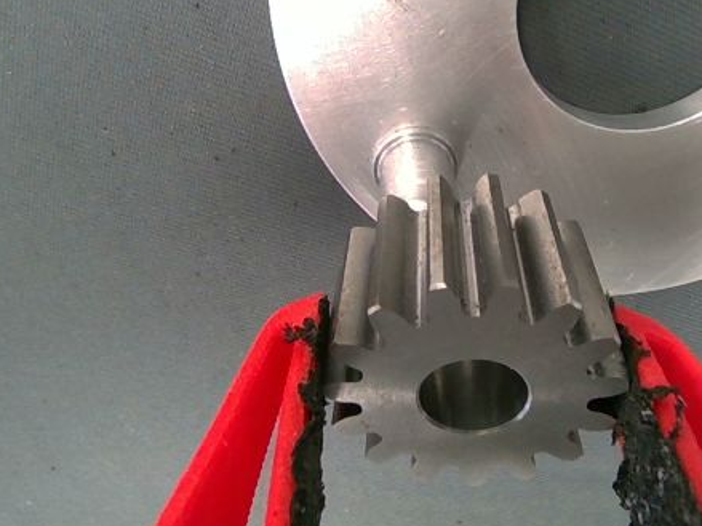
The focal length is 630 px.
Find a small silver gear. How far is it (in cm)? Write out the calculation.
Position in the image: (475, 336)
Endpoints: (332, 334), (614, 324)
Size in pixels = √((614 - 332)² + (334 - 324)²) = 282 px
True size ≈ 3.6 cm
Distance from the camera = focal length · true size / size in pixels = 630 · 3.6 / 282 = 8.0 cm
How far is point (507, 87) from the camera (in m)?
0.121
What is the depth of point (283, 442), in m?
0.070
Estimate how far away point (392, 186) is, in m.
0.120
